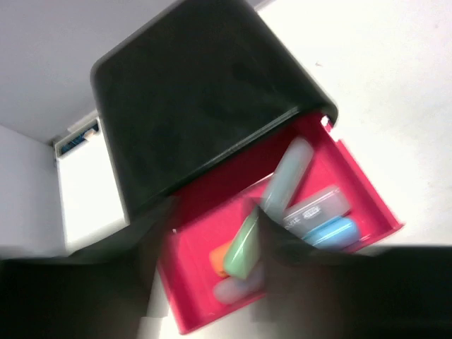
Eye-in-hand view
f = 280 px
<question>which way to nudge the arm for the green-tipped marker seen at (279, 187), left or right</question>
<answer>right</answer>
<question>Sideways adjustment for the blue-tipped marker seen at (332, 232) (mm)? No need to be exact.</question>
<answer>right by 83 mm</answer>
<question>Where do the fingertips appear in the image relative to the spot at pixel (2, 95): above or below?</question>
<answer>below</answer>
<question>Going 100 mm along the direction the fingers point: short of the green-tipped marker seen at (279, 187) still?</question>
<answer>no</answer>
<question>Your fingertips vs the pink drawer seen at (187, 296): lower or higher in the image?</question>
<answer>higher</answer>
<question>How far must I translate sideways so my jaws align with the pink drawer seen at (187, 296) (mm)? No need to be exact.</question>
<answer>left by 22 mm</answer>
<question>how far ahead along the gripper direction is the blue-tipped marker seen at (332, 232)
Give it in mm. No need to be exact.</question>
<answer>approx. 8 mm</answer>
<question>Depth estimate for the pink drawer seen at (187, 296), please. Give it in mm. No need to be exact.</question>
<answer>approx. 230 mm</answer>
